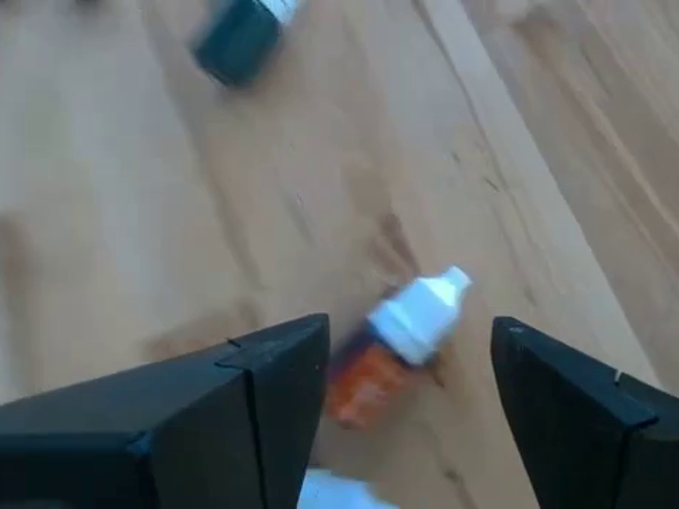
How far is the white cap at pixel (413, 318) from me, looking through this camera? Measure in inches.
Depth: 4.4 inches.
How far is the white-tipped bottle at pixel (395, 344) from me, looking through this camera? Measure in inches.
Depth: 4.3 inches.
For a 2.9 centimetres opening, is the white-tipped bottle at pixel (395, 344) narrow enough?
Yes
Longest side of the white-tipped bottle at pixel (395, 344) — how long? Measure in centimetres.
Around 5.1 centimetres long.
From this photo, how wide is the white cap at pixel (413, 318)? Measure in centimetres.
Around 1.5 centimetres, I'd say.
